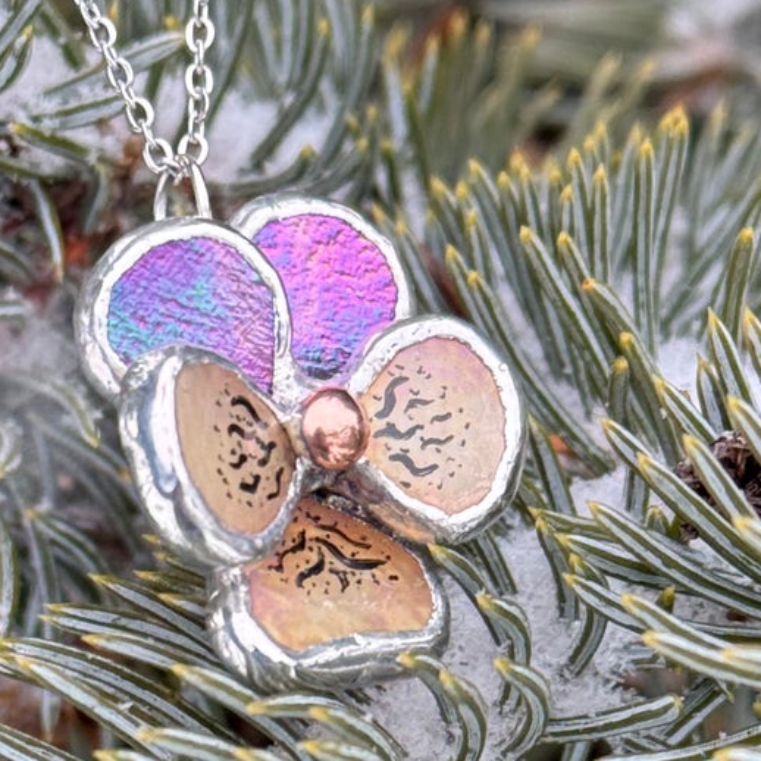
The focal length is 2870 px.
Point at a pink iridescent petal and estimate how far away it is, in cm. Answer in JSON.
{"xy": [182, 304], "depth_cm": 16.9}
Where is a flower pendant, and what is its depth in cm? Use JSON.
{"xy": [298, 429], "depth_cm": 16.8}
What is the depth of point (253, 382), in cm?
16.8
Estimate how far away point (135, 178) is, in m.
0.184
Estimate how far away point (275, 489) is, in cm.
16.4
